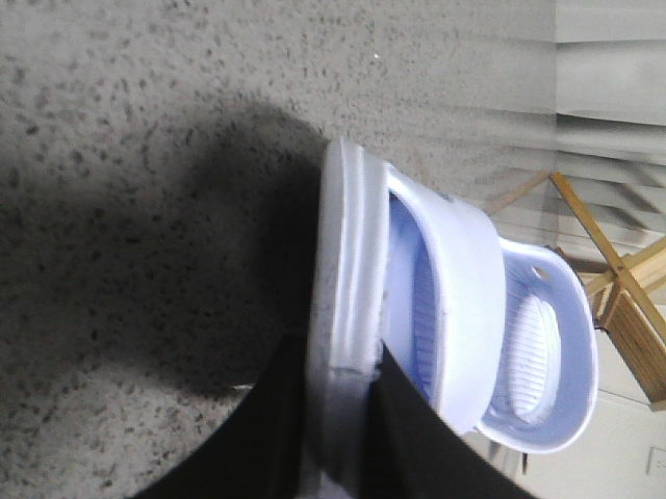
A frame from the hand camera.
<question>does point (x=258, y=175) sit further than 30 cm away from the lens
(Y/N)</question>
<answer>N</answer>
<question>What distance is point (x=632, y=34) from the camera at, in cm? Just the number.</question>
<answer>59.6</answer>
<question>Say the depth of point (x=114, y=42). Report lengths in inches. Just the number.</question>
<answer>4.4</answer>
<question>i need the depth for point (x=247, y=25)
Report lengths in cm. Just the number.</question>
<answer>14.6</answer>
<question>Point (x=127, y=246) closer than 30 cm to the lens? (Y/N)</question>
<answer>Y</answer>
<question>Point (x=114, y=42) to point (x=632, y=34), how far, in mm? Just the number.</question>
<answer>650</answer>
